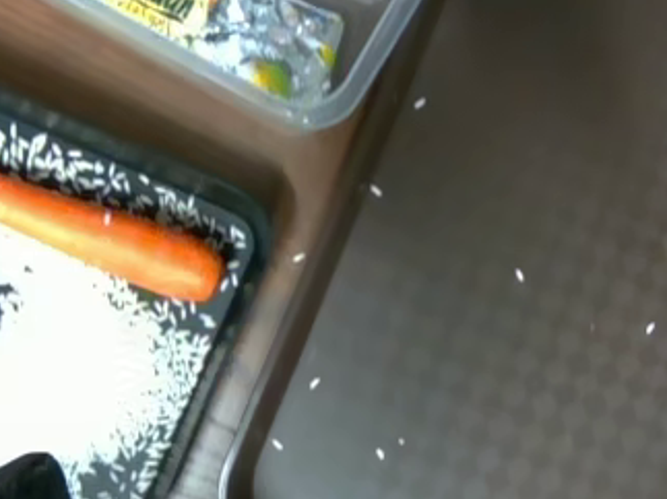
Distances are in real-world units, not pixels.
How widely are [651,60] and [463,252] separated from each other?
14.5 cm

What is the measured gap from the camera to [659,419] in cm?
34.2

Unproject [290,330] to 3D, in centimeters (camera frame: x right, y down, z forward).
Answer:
(-2.1, 4.0, 33.4)

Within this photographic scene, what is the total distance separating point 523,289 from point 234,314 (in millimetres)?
146

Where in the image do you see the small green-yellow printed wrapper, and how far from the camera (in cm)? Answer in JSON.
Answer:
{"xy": [201, 9], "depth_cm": 31.7}

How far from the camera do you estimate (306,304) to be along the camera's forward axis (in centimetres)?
33.5

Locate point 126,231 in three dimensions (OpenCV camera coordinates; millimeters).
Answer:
(-91, -8, 307)

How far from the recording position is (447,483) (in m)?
0.337

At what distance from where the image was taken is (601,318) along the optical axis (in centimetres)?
34.1

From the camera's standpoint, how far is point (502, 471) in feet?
1.111

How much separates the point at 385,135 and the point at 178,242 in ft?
0.372

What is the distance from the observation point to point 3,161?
0.327m

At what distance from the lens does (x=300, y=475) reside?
33.4cm

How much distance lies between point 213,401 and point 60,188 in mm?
125

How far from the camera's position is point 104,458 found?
1.076ft
